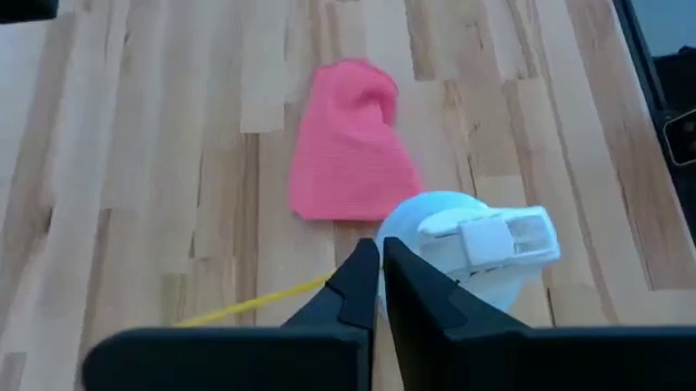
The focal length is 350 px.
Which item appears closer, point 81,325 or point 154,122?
point 81,325

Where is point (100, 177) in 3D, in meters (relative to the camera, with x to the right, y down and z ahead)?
(-0.238, -0.020, 0.333)

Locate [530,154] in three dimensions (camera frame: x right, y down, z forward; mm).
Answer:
(167, -41, 327)

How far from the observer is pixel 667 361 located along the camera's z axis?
0.114 feet

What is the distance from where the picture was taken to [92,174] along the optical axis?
1.095 ft

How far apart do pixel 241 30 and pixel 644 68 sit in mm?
413

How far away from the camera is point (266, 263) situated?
0.306 m

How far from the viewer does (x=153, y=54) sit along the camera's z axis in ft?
1.215

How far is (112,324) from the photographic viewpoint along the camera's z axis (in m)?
0.295

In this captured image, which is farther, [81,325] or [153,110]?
[153,110]

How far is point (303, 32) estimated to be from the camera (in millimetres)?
374

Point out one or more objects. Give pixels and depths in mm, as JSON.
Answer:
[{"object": "thin yellow straw", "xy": [250, 304], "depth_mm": 296}, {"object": "pink microfiber cloth", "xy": [348, 152], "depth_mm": 299}]

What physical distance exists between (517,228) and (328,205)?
19.5 centimetres

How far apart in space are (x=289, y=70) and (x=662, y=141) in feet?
1.188

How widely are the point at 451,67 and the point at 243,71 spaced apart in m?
0.214

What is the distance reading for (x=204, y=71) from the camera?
363 mm

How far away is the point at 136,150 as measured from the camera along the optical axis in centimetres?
34.0
